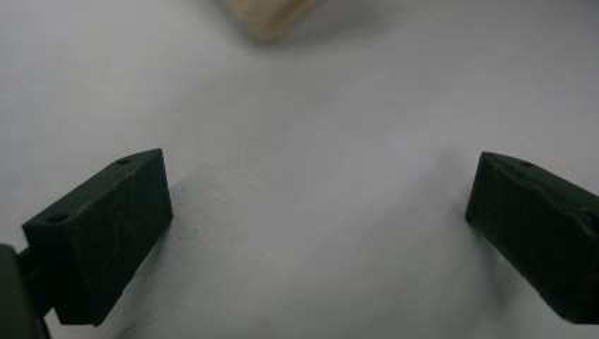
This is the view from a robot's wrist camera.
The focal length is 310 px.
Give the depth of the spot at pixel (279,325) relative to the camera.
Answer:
The camera sees the spot at pixel (279,325) at a depth of 0.085 metres.
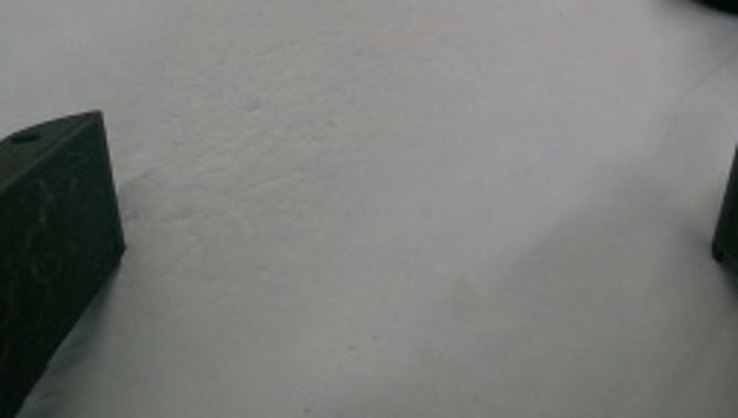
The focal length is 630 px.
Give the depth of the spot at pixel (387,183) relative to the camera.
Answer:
The camera sees the spot at pixel (387,183) at a depth of 0.101 metres.
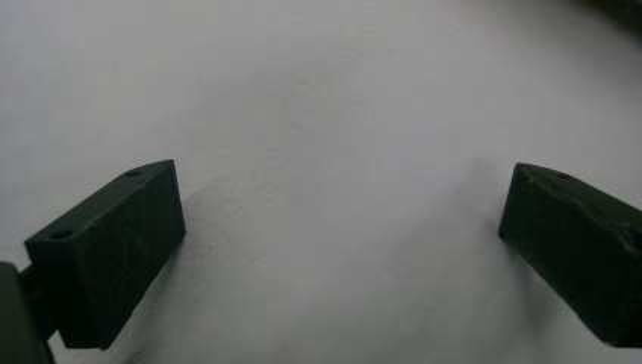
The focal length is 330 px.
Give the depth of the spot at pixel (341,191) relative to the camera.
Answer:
The camera sees the spot at pixel (341,191) at a depth of 0.103 metres.
